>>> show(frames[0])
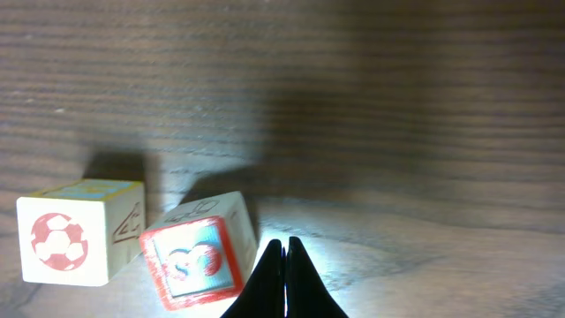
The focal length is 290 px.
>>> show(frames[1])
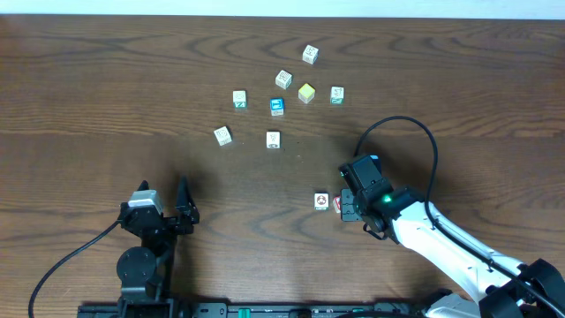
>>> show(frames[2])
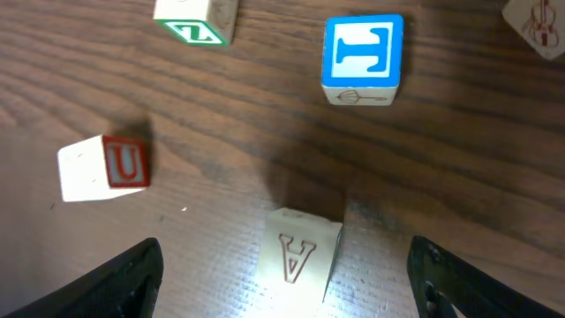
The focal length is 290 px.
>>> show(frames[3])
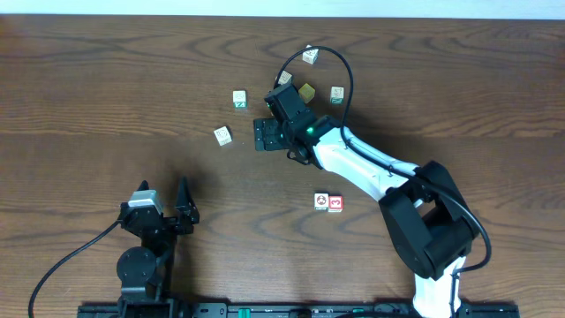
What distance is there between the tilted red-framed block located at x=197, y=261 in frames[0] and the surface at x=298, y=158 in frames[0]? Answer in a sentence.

A straight line from the tilted red-framed block located at x=197, y=261 in frames[0] to the surface at x=298, y=158 in frames[0] would be 54 millimeters long.

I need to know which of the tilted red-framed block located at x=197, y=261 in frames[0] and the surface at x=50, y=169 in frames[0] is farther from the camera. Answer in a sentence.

Of the pair the tilted red-framed block located at x=197, y=261 in frames[0] and the surface at x=50, y=169 in frames[0], the one farther out is the surface at x=50, y=169 in frames[0].

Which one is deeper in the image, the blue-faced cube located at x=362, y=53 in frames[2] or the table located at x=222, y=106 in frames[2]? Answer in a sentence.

In terms of distance to the camera, between the table located at x=222, y=106 in frames[2] and the blue-faced cube located at x=362, y=53 in frames[2] the larger belongs to the table.

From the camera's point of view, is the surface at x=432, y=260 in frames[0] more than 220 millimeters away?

No

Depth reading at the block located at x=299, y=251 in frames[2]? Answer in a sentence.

The distance from the camera to the block located at x=299, y=251 in frames[2] is 115 millimeters.

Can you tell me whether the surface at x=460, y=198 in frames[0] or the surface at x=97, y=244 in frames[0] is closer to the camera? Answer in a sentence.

Between the surface at x=460, y=198 in frames[0] and the surface at x=97, y=244 in frames[0], the lens is nearest to the surface at x=97, y=244 in frames[0].

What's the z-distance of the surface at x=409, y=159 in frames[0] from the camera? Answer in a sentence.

The distance between the lens and the surface at x=409, y=159 in frames[0] is 117 millimeters.

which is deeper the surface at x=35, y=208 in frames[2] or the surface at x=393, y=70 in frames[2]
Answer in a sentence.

Checking the surface at x=35, y=208 in frames[2] against the surface at x=393, y=70 in frames[2], the farther from the camera turns out to be the surface at x=35, y=208 in frames[2].

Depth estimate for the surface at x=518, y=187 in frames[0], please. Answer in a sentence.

The range from the camera to the surface at x=518, y=187 in frames[0] is 116 millimeters.

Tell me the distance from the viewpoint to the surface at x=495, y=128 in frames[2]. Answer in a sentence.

The camera's distance to the surface at x=495, y=128 in frames[2] comes out to 125 millimeters.

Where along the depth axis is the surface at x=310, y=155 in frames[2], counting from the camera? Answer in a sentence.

By my estimate, the surface at x=310, y=155 in frames[2] is 147 millimeters from the camera.

